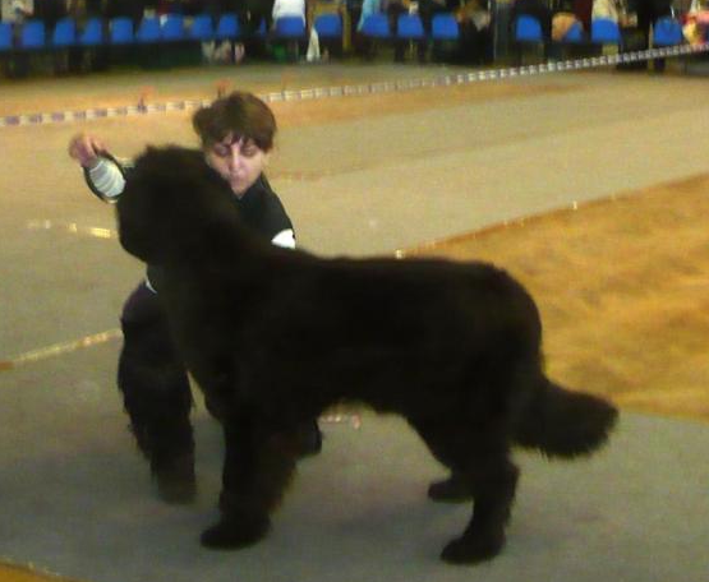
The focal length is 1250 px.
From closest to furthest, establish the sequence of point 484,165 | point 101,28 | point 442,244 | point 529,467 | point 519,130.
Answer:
1. point 529,467
2. point 442,244
3. point 484,165
4. point 519,130
5. point 101,28

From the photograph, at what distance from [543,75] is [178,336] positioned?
1475cm

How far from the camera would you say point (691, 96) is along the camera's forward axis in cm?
1451

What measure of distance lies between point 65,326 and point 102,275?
2.92 feet

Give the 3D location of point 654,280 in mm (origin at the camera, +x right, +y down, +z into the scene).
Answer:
(1444, -52, 6026)

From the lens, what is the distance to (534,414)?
323 centimetres

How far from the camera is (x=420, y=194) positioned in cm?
823

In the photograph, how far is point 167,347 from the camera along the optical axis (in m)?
3.69

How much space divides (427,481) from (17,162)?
274 inches

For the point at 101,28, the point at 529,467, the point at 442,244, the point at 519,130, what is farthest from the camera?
the point at 101,28

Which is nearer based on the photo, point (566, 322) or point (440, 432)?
point (440, 432)

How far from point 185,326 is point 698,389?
209cm

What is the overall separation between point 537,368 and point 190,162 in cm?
103

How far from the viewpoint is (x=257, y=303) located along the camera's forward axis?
3.09m

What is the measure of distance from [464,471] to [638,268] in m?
3.43

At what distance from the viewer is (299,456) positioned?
10.9 feet

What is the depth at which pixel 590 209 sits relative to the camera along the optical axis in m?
7.76

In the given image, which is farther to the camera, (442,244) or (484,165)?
(484,165)

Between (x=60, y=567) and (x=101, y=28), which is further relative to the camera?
(x=101, y=28)

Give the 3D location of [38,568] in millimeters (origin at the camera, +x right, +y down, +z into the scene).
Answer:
(-780, 687, 3105)

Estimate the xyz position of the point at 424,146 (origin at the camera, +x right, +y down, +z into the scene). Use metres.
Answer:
(0.60, -1.23, 10.64)

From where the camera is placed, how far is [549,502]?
11.5 ft

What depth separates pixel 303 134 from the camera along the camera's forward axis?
11293 millimetres
